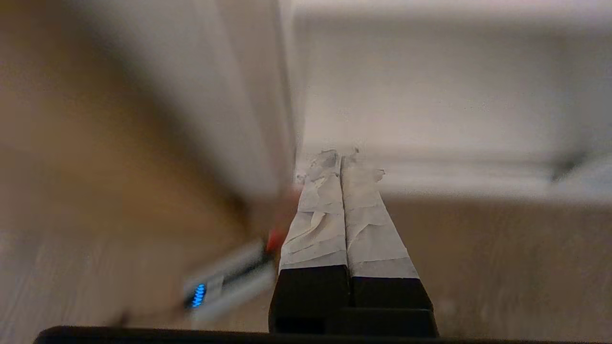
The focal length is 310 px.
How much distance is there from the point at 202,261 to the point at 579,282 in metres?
0.965

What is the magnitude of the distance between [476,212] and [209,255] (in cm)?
72.6

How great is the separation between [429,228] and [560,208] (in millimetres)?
370

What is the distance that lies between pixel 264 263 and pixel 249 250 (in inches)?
2.75

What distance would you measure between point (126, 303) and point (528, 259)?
3.393ft

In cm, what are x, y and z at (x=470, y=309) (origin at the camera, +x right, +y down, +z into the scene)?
(40.3, 32.8, 75.9)

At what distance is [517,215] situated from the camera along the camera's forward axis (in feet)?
2.766

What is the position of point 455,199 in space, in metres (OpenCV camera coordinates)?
(0.414, 0.063, 0.857)

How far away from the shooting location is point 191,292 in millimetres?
770

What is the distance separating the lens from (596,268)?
2.609 feet

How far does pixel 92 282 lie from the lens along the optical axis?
2.599ft

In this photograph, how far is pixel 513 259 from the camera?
804 mm

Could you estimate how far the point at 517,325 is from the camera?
0.747 metres

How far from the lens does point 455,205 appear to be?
2.756 ft

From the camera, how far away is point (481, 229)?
2.728ft

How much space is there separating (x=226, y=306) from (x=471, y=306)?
59.6cm

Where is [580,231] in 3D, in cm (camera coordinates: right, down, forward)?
(73.8, 14.8, 82.9)

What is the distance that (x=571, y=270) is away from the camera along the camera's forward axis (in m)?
0.794
